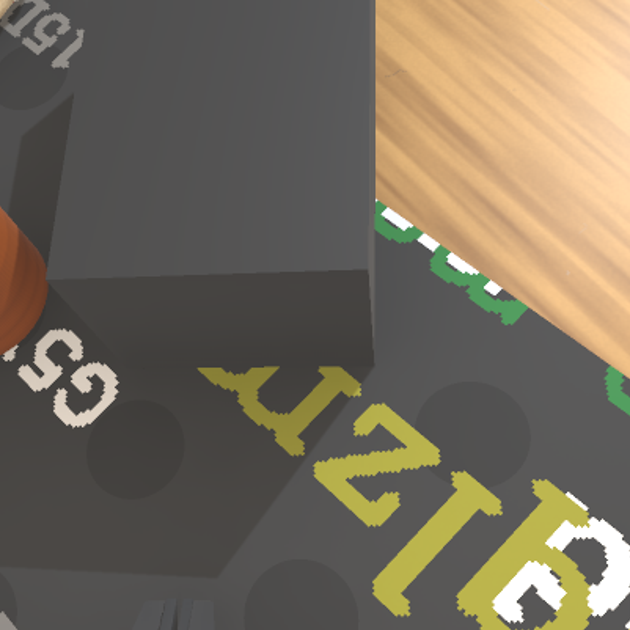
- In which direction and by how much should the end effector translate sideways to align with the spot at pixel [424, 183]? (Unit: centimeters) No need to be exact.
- 5 centimeters to the right.
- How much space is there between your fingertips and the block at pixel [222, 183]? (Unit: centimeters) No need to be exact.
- Approx. 8 centimeters.
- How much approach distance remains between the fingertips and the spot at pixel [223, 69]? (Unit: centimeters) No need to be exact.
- Approx. 1 centimeter.
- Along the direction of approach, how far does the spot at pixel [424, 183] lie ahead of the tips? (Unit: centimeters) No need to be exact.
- Approx. 4 centimeters.
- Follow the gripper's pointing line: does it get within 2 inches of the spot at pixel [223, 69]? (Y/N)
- N.
